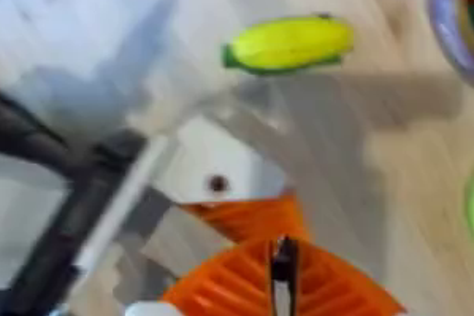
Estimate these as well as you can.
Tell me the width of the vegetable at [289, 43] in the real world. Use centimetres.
That'd be about 3.5 cm.
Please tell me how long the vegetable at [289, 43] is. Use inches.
Probably 3.5 in.
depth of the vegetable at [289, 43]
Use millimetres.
About 389 mm.
